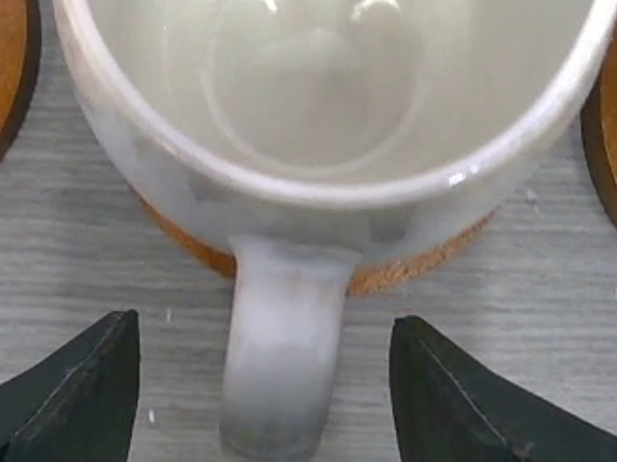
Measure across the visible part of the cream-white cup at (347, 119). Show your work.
Real size: about 6.9 cm
Edges: (89, 119), (572, 119)
Apparent size = 572 - 89 = 483 px
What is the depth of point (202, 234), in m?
0.116
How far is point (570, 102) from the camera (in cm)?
10.2
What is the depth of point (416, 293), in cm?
19.4
